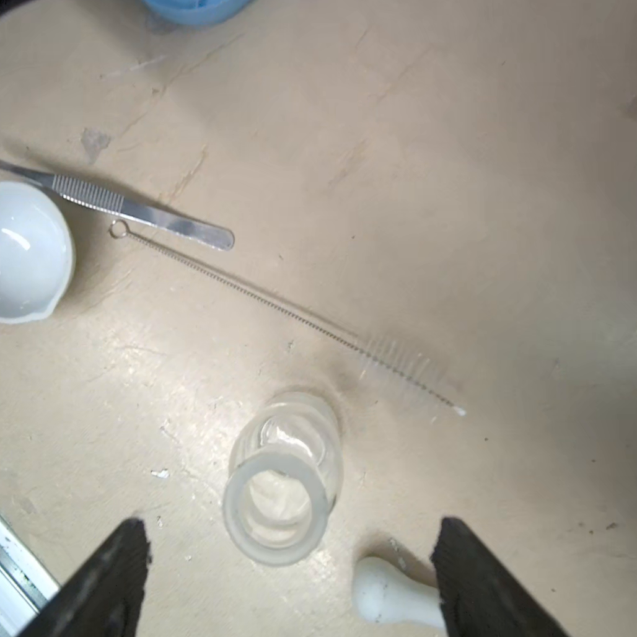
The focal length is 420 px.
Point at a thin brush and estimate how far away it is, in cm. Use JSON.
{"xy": [399, 365], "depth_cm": 20.9}
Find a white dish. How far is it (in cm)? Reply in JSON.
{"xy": [11, 251], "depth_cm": 22.0}
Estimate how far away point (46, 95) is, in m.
0.228
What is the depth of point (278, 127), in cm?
21.5
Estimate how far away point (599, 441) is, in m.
0.199
